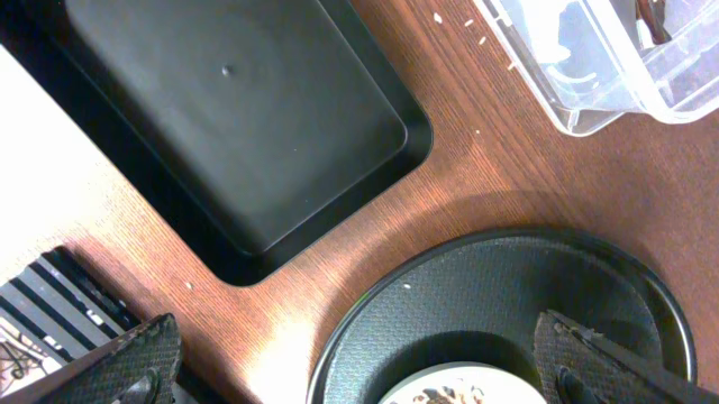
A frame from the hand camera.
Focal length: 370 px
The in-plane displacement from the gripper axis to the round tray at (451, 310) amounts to 3.2 inches to the right and 6.2 inches down.
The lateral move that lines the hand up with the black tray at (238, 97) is 3.7 inches to the left.
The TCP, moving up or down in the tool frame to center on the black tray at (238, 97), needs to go 0.9 inches up.
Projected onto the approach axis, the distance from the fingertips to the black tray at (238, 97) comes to 8.4 inches.
